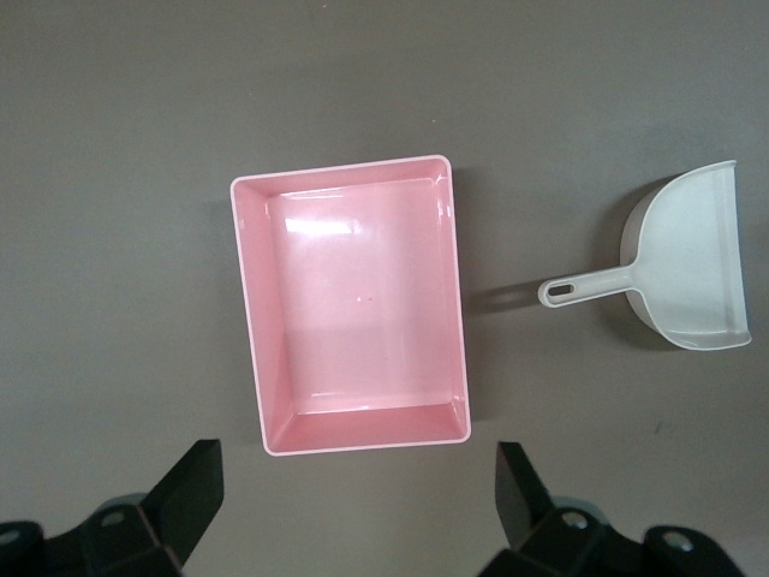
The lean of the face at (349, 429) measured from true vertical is 6°.
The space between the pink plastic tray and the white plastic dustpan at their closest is 0.09 metres.
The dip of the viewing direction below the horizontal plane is 84°.
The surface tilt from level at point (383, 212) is 0°.
